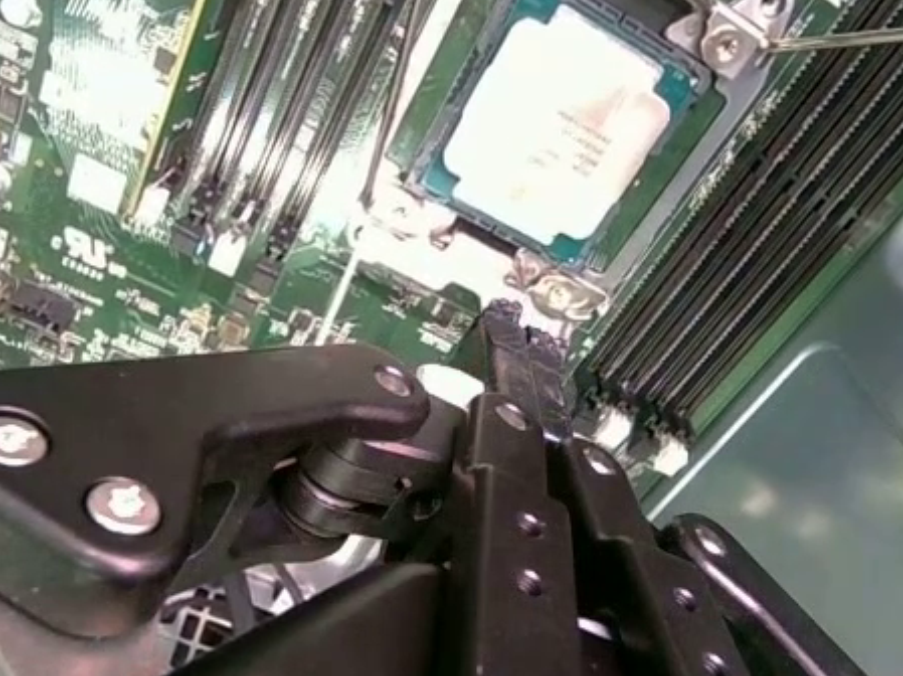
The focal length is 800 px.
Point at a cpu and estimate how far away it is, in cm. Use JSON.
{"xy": [556, 115], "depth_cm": 18.4}
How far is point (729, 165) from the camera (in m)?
0.20
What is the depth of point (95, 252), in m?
0.21
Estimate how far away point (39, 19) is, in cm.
18.2
